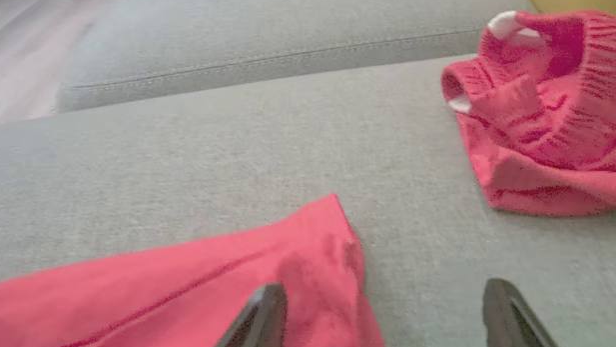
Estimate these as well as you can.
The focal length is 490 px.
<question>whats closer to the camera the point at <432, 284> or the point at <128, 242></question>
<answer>The point at <432, 284></answer>
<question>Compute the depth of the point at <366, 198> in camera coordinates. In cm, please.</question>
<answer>22.8cm</answer>
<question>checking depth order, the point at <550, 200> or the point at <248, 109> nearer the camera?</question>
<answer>The point at <550, 200></answer>
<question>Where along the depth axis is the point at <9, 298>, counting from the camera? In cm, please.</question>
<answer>16.6cm</answer>
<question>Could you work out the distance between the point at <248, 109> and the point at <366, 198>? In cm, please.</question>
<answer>13.6cm</answer>
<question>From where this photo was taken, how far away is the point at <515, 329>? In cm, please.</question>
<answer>8.5cm</answer>
